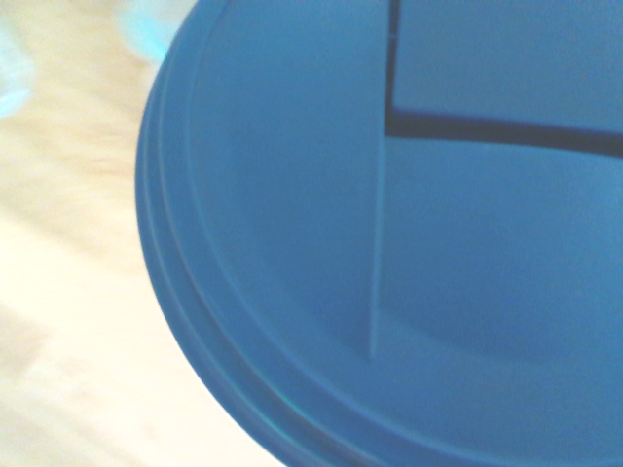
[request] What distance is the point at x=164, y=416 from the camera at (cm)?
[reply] 42.2
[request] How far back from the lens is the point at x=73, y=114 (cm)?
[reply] 45.5
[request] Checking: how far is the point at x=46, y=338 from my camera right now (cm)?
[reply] 42.3
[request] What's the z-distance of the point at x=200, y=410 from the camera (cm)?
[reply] 42.5
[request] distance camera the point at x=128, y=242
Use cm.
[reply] 44.0
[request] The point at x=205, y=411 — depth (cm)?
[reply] 42.6
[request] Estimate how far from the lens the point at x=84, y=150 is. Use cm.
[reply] 45.0
